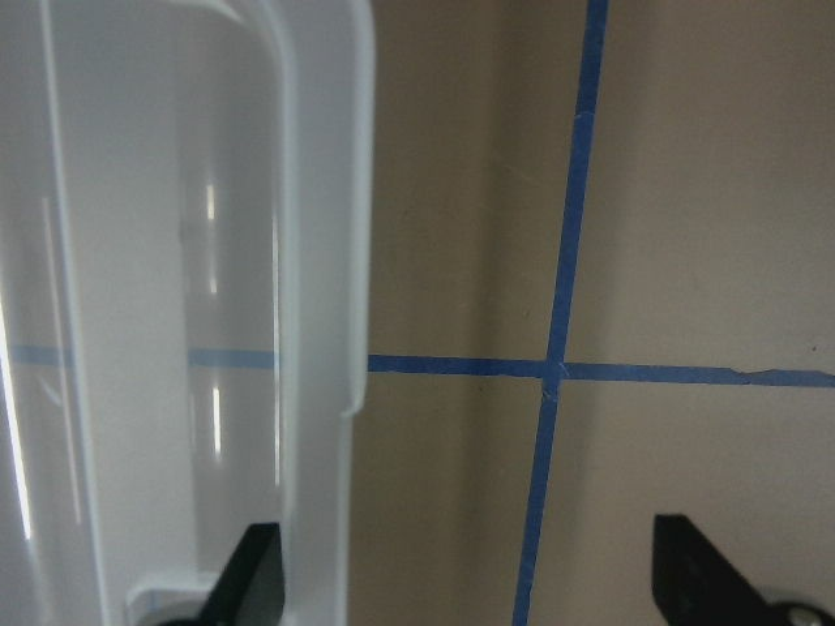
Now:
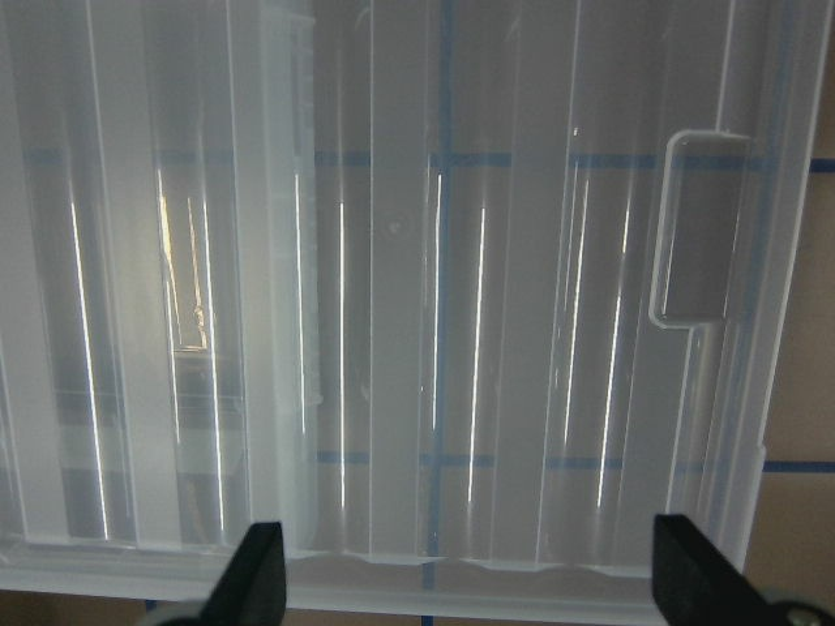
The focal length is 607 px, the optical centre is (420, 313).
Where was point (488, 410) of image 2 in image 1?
out of view
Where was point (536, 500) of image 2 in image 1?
out of view
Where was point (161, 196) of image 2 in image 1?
out of view
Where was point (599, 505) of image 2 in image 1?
out of view
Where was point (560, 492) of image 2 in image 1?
out of view
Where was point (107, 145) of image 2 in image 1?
out of view
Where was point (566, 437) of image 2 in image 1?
out of view
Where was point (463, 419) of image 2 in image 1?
out of view
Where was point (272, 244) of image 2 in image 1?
out of view
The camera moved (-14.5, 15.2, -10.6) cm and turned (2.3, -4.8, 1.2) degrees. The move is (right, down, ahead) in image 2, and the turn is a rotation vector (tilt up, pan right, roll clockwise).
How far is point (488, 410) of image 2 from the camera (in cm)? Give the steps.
In image 1: out of view, so can't triangulate
Estimated depth ≈ 48.8 cm
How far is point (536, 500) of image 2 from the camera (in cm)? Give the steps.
In image 1: out of view, so can't triangulate
Estimated depth ≈ 50.7 cm
